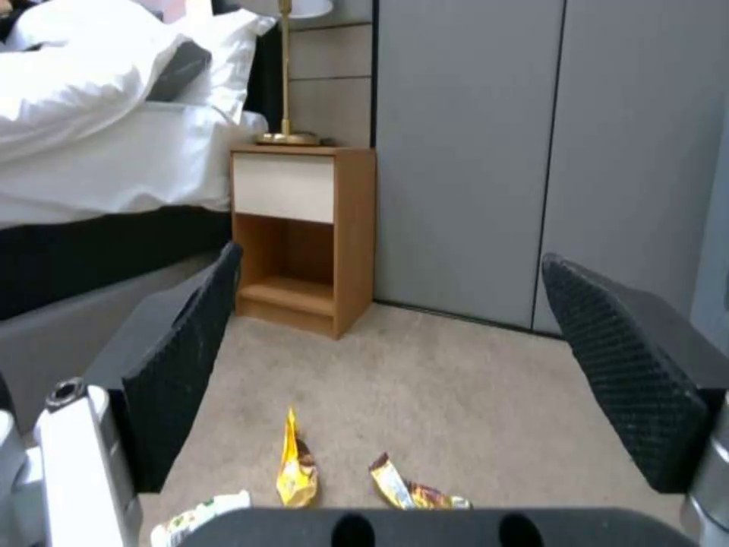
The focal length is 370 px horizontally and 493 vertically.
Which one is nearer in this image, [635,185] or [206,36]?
[635,185]

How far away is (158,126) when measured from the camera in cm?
94.7

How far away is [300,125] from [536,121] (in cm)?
79.6

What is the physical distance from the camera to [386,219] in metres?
1.327

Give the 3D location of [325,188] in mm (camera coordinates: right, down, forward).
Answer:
(-110, -184, 1041)

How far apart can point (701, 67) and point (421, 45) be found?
73.0 cm

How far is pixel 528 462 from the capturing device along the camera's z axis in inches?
27.35

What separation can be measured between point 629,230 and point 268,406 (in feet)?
3.422

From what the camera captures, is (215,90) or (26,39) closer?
(26,39)

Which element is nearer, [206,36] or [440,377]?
[440,377]

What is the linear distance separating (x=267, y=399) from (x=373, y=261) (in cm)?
61.9

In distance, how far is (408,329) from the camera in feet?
3.948

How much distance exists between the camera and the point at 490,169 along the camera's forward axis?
45.81 inches

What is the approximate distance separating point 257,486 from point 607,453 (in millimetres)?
665

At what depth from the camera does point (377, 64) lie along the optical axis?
1.226 metres

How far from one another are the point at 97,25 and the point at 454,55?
959mm

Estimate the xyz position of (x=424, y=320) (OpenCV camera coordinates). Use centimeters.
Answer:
(20.5, 11.4, 126.7)

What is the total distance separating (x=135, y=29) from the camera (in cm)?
93.2

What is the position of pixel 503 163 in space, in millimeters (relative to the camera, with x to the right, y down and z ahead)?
(430, -261, 1148)

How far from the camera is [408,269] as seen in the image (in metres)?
1.329

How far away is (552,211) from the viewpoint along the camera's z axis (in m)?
1.118
